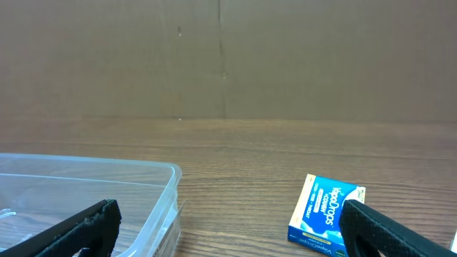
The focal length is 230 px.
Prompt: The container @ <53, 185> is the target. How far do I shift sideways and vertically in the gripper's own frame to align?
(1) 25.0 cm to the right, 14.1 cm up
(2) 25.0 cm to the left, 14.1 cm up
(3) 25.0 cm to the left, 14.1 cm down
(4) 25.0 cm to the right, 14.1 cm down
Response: 3

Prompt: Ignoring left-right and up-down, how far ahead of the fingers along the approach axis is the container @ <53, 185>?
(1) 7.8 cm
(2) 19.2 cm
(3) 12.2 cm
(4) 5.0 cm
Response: 2

